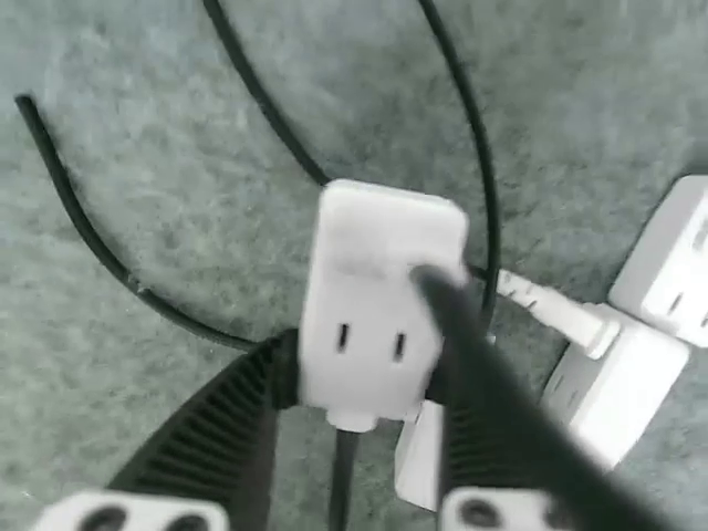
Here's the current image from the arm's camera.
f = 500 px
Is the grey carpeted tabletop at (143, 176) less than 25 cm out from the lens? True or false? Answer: true
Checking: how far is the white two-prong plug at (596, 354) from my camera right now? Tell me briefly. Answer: 16.0 cm.
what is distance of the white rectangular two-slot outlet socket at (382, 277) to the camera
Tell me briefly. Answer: 10.8 cm or so.
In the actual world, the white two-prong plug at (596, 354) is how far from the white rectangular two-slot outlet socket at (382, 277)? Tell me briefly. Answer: Close to 9.3 cm.
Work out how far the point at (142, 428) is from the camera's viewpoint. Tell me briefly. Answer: Approximately 18.0 cm.
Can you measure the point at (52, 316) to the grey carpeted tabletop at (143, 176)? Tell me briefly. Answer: Around 5.8 cm, point to point.
